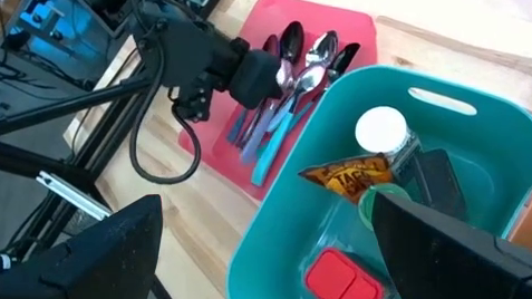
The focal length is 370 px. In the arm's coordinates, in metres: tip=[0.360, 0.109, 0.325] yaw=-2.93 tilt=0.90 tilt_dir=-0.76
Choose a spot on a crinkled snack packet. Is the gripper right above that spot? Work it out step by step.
Crinkled snack packet: at (349, 176)
Going straight down, the gripper lands at: (444, 263)
Offset right in the image ≈ -0.059 m
Offset up in the image ≈ 0.080 m
Image right, in the arm's axes = (cos(yaw), sin(yaw)) = (cos(-2.93), sin(-2.93)) = (-0.978, -0.210)
Image up, in the arm's axes = (-sin(yaw), cos(yaw)) = (0.210, -0.978)
Move = offset right × image right + offset up × image up = -0.059 × (-0.978, -0.210) + 0.080 × (0.210, -0.978) = (0.075, -0.066) m
New position = tip + move = (0.360, 0.109) + (0.075, -0.066) = (0.435, 0.043) m
Distance to move = √(0.075² + (-0.066)²) = 0.100 m
Lined up (within 0.02 m)? 0.100 ≥ 0.02, so no
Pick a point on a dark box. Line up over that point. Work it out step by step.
Dark box: at (439, 176)
Going straight down, the gripper lands at: (444, 263)
Offset right in the image ≈ 0.018 m
Offset up in the image ≈ 0.069 m
Image right, in the arm's axes = (cos(yaw), sin(yaw)) = (cos(-2.93), sin(-2.93)) = (-0.978, -0.210)
Image up, in the arm's axes = (-sin(yaw), cos(yaw)) = (0.210, -0.978)
Move = offset right × image right + offset up × image up = 0.018 × (-0.978, -0.210) + 0.069 × (0.210, -0.978) = (-0.003, -0.071) m
New position = tip + move = (0.360, 0.109) + (-0.003, -0.071) = (0.357, 0.038) m
Distance to move = √((-0.003)² + (-0.071)²) = 0.071 m
Lined up to begin with (within 0.02 m)? 0.071 ≥ 0.02, so no
